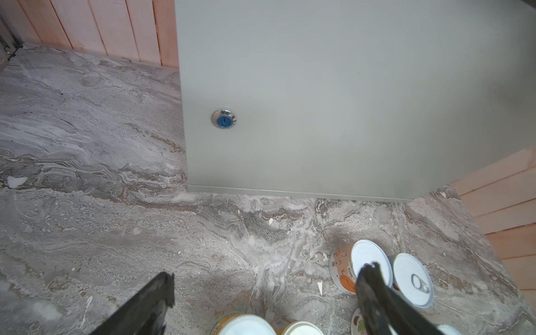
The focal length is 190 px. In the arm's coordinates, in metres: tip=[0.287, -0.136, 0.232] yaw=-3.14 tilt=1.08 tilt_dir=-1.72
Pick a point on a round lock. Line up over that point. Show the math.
Round lock: at (224, 119)
Where the gripper would land: (218, 299)
Offset right in the picture ≈ -0.030 m (measured in the arm's xy plane; from this camera angle, the point appears right of the landing spot)
Offset up in the picture ≈ 0.147 m
Picture right, in the arm's axes = (cos(yaw), sin(yaw)) = (cos(-3.14), sin(-3.14)) = (-1.000, -0.002)
Picture up, in the arm's axes = (-sin(yaw), cos(yaw)) = (0.002, -1.000)
Move = offset right × picture right + offset up × picture up = -0.030 × (-1.000, -0.002) + 0.147 × (0.002, -1.000) = (0.030, -0.147) m
New position = tip + move = (0.287, -0.136) + (0.030, -0.147) = (0.317, -0.283) m
Length of the move = √(0.030² + (-0.147)²) = 0.150 m
Already lined up (within 0.02 m)? 0.150 ≥ 0.02, so no
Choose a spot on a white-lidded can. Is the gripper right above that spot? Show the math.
White-lidded can: at (412, 285)
Where the gripper would land: (218, 299)
Offset right in the picture ≈ 0.300 m
Offset up in the picture ≈ 0.016 m
Picture right, in the arm's axes = (cos(yaw), sin(yaw)) = (cos(-3.14), sin(-3.14)) = (-1.000, -0.002)
Picture up, in the arm's axes = (-sin(yaw), cos(yaw)) = (0.002, -1.000)
Move = offset right × picture right + offset up × picture up = 0.300 × (-1.000, -0.002) + 0.016 × (0.002, -1.000) = (-0.300, -0.017) m
New position = tip + move = (0.287, -0.136) + (-0.300, -0.017) = (-0.013, -0.153) m
Length of the move = √((-0.300)² + (-0.017)²) = 0.300 m
Lined up (within 0.02 m)? 0.300 ≥ 0.02, so no
